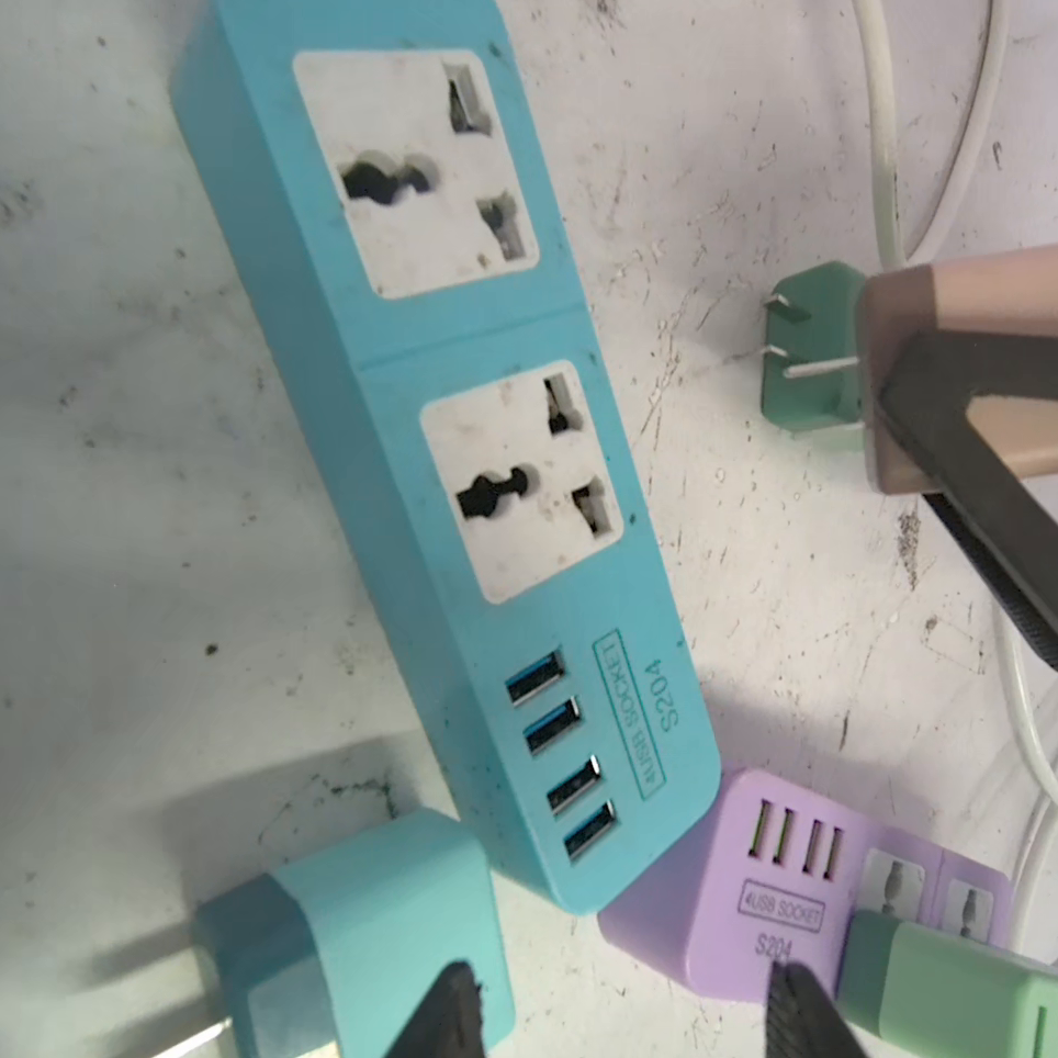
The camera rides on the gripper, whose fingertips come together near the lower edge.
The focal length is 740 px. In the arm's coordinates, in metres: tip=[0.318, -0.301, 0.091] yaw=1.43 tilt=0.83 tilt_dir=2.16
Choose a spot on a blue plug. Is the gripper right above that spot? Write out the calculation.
Blue plug: at (367, 966)
Where the gripper would land: (454, 904)
Error right in the picture ≈ -0.016 m
Error up in the picture ≈ -0.005 m
Picture right, in the arm's axes = (cos(yaw), sin(yaw)) = (cos(1.43), sin(1.43)) = (0.140, 0.990)
Picture up, in the arm's axes = (-sin(yaw), cos(yaw)) = (-0.990, 0.140)
Move = error right × picture right + error up × picture up = -0.016 × (0.140, 0.990) + (-0.005) × (-0.990, 0.140) = (0.003, -0.017) m
Goal = tip + move = (0.318, -0.301) + (0.003, -0.017) = (0.321, -0.318) m
Distance to move = √(0.003² + (-0.017)²) = 0.017 m
Lined up (within 0.02 m)? 0.017 < 0.02, so yes
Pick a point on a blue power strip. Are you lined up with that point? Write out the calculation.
Blue power strip: at (447, 429)
Where the gripper would land: (454, 904)
Error right in the picture ≈ -0.007 m
Error up in the picture ≈ 0.077 m
Picture right, in the arm's axes = (cos(yaw), sin(yaw)) = (cos(1.43), sin(1.43)) = (0.140, 0.990)
Picture up, in the arm's axes = (-sin(yaw), cos(yaw)) = (-0.990, 0.140)
Move = error right × picture right + error up × picture up = -0.007 × (0.140, 0.990) + 0.077 × (-0.990, 0.140) = (-0.077, 0.004) m
Goal = tip + move = (0.318, -0.301) + (-0.077, 0.004) = (0.241, -0.297) m
Distance to move = √((-0.077)² + 0.004²) = 0.077 m
Lined up (within 0.02 m)? 0.077 ≥ 0.02, so no
